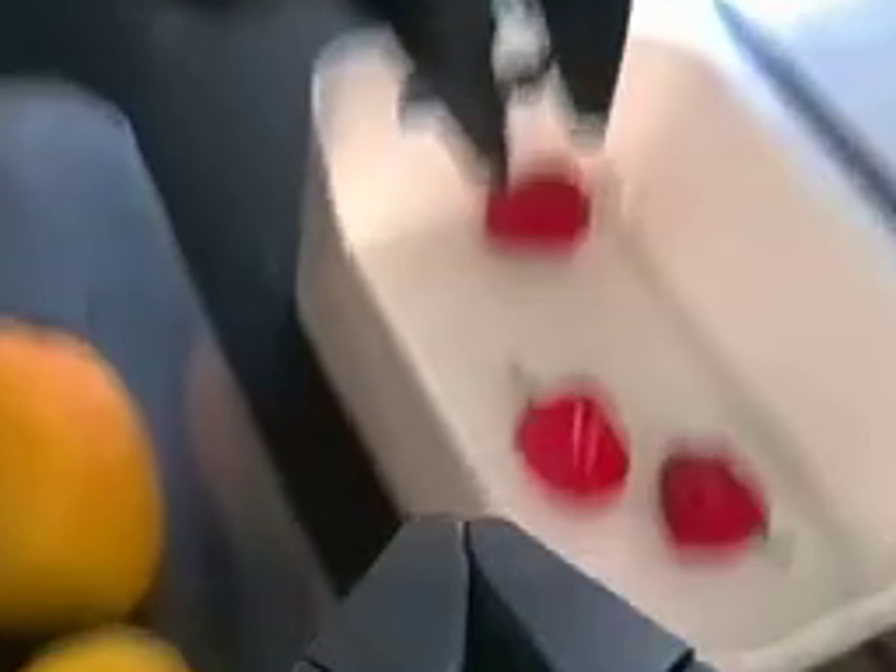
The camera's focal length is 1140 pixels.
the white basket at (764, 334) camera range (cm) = 36.1
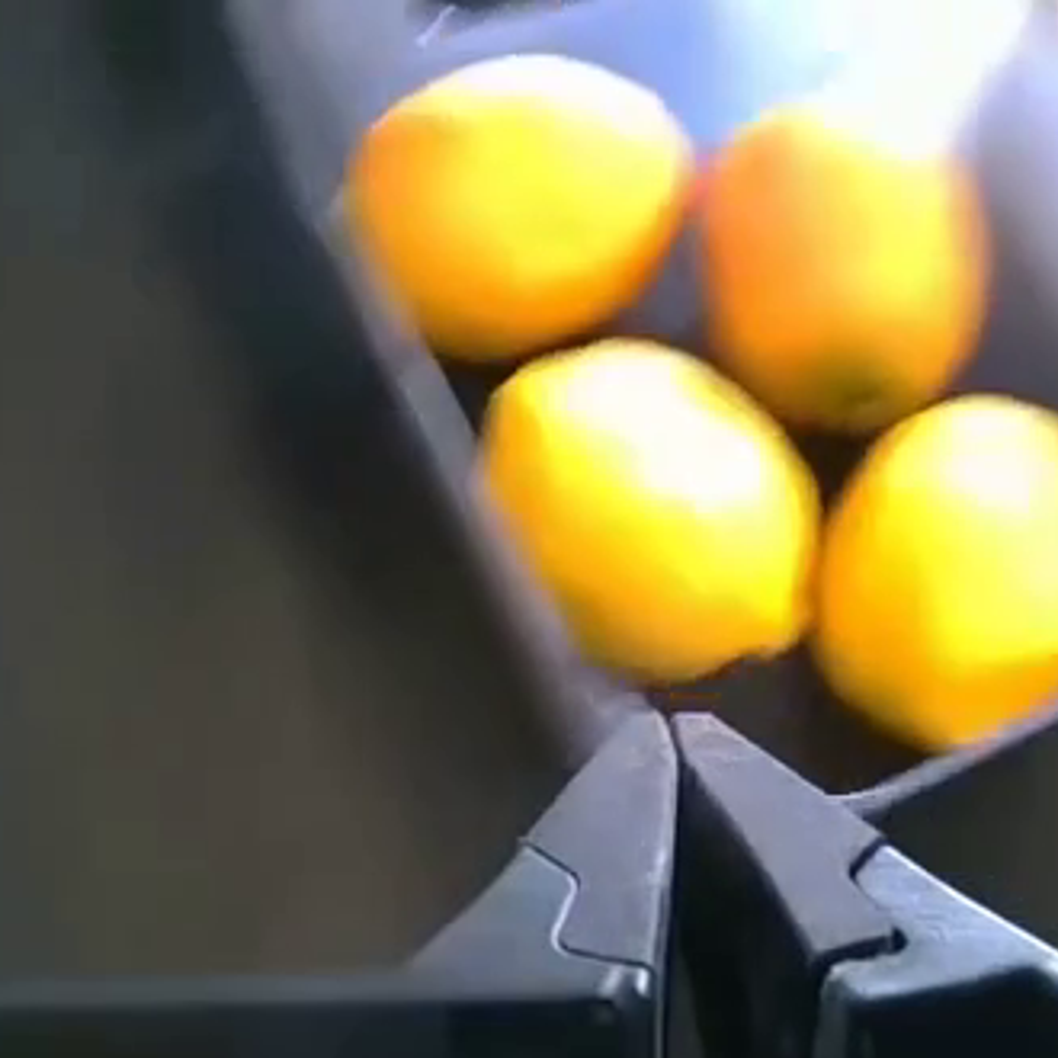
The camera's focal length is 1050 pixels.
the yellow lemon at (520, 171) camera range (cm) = 20.0
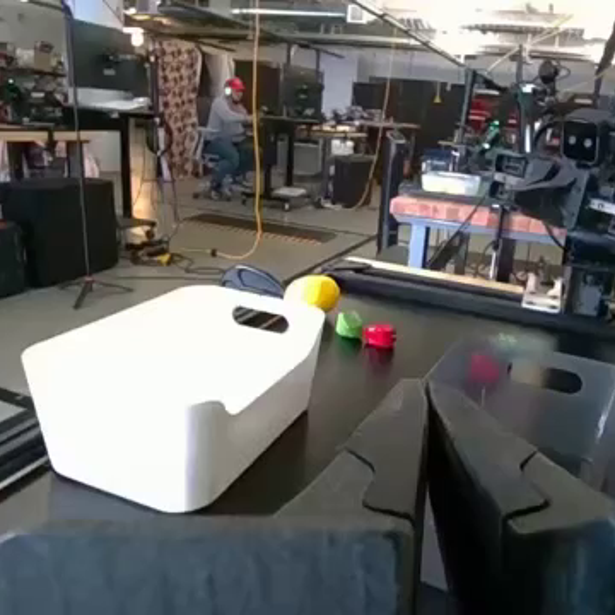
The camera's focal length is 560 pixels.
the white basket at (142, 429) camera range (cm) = 31.8
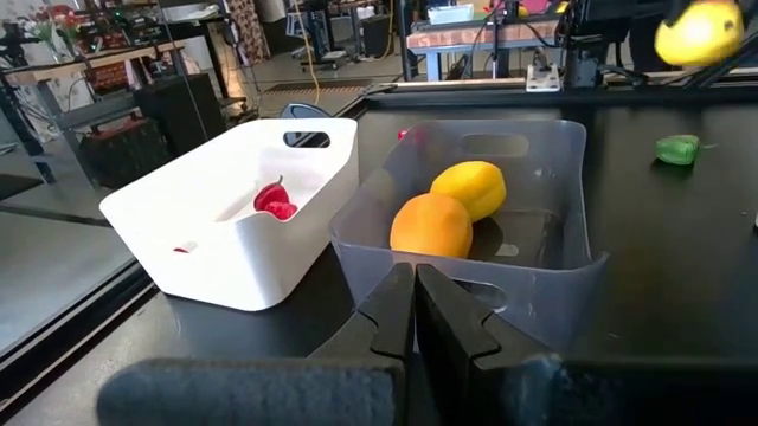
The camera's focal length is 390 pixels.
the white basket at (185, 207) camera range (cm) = 34.8
